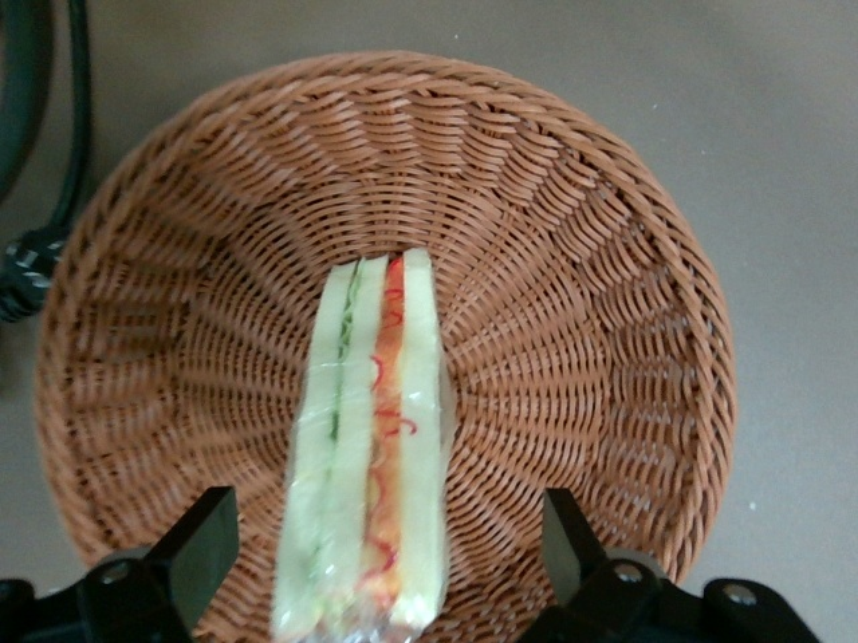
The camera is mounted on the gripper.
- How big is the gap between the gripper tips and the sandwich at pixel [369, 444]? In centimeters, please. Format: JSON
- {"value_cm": 1.9}
